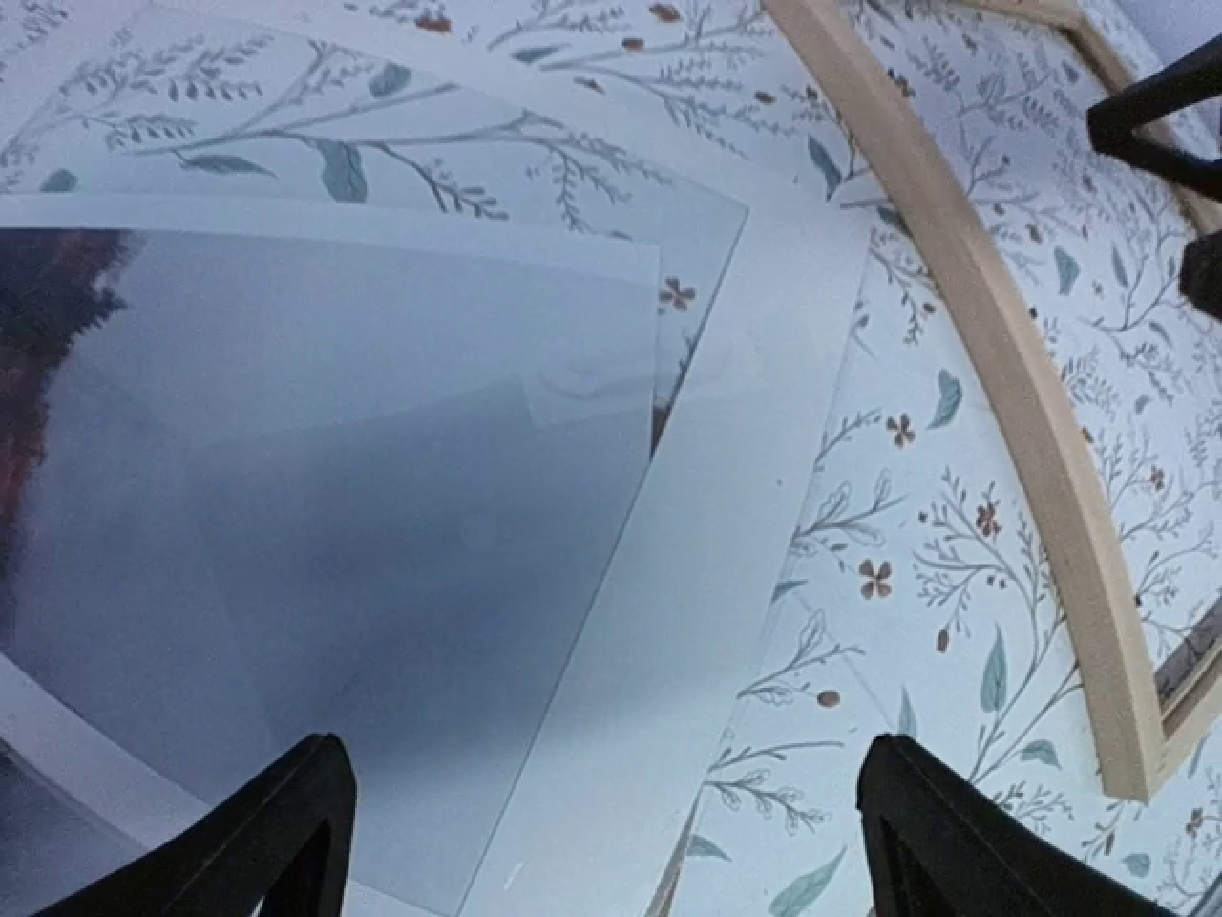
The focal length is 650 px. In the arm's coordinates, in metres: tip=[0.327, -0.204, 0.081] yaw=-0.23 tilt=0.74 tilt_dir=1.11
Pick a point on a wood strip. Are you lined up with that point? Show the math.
Wood strip: pixel (1033, 409)
Where the gripper would land if lowered vertically: (550, 716)
Gap right in the image ~ 0.175 m
Gap up in the image ~ 0.093 m
Image right, in the arm's axes = (cos(yaw), sin(yaw)) = (cos(-0.23), sin(-0.23)) = (0.974, -0.228)
Image up, in the arm's axes = (-sin(yaw), cos(yaw)) = (0.228, 0.974)
Move = gap right * image right + gap up * image up = 0.175 * (0.974, -0.228) + 0.093 * (0.228, 0.974) = (0.192, 0.051) m
Target = tip + move = (0.327, -0.204) + (0.192, 0.051) = (0.519, -0.153) m
Length of the move = sqrt(0.192**2 + 0.051**2) = 0.199 m
Lined up (within 0.02 m)? 0.199 >= 0.02, so no
